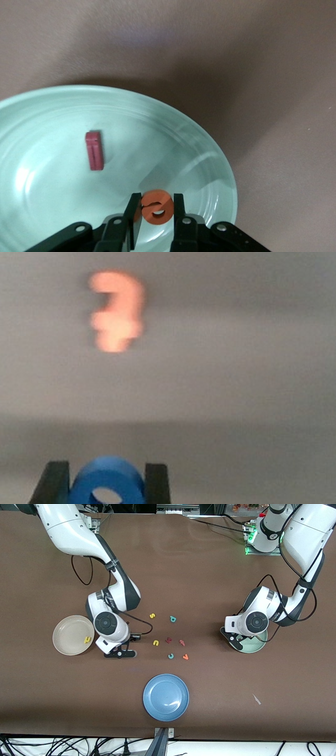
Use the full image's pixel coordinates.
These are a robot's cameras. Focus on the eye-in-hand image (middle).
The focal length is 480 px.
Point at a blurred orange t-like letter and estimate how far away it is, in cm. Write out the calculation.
Pixel: (115, 313)
Edge pixels: (117, 271), (117, 352)
Size in pixels = 352 - 271 = 81 px
Real size ≈ 3.2 cm
Depth = focal length · real size / size in pixels = 480 · 3.2 / 81 = 19.0 cm
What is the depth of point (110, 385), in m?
0.198
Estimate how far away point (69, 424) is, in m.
0.203
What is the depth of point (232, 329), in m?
0.192
